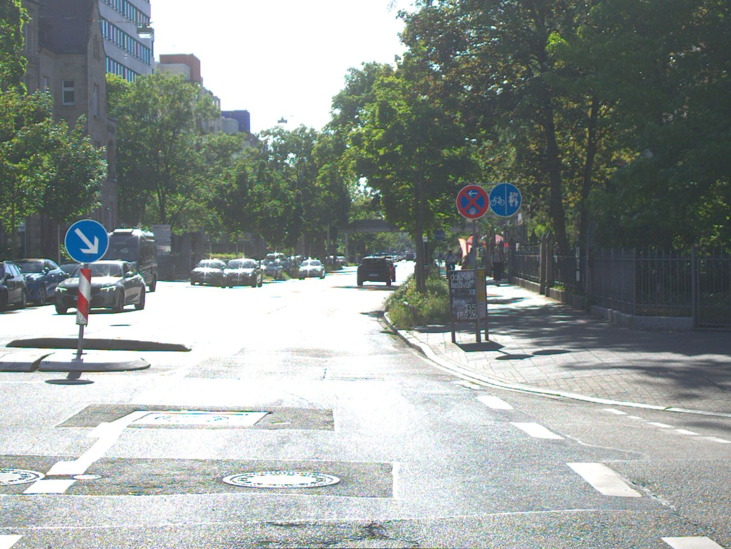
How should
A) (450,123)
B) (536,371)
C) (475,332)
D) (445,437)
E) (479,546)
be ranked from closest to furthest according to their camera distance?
(479,546) → (445,437) → (536,371) → (475,332) → (450,123)

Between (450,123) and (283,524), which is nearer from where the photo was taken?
(283,524)

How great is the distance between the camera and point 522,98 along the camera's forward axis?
43.1 meters

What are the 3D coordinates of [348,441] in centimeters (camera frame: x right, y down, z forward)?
(-14, 135, 1278)

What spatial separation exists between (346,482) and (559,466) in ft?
6.16

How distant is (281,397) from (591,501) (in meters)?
7.29

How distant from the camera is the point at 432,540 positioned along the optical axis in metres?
8.42

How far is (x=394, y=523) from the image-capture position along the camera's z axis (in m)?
8.99

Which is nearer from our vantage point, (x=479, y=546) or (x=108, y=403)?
(x=479, y=546)

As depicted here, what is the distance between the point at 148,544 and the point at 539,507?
2.53 meters

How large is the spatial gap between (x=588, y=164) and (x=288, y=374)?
1083 inches

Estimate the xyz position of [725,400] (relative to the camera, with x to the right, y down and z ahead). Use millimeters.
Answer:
(3743, 1306, 16321)

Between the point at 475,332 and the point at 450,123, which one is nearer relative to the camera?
the point at 475,332

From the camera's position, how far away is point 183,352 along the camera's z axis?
24.4 metres

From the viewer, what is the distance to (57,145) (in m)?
57.1

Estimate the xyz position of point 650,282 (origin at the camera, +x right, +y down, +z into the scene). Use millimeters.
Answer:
(5133, 132, 28261)

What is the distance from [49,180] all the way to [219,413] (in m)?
44.2

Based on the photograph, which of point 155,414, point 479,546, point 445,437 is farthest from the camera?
point 155,414

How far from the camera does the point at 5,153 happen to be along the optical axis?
5158 centimetres

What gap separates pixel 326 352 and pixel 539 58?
20.3 metres

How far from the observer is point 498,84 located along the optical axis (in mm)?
46260

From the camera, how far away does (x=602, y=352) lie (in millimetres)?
22942

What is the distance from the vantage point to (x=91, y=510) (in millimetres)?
9270
